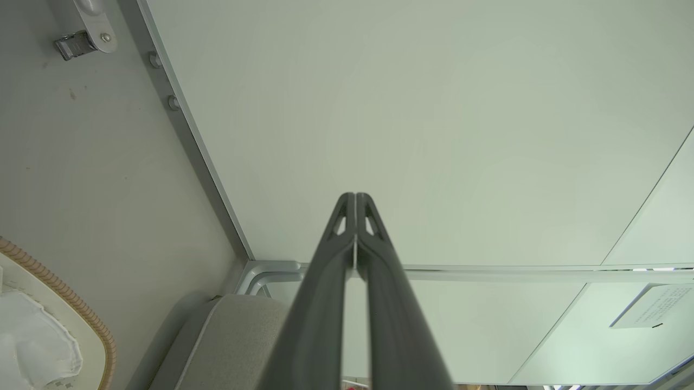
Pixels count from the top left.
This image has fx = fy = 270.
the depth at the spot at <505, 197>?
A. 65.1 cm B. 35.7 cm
A. 65.1 cm
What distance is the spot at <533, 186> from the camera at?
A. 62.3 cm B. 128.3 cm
A. 62.3 cm
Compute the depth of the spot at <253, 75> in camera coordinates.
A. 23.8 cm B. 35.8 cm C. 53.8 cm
C. 53.8 cm
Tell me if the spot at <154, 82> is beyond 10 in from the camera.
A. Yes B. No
A. Yes
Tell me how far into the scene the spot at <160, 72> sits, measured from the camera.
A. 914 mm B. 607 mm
B. 607 mm
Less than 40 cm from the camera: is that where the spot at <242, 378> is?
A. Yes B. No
B. No
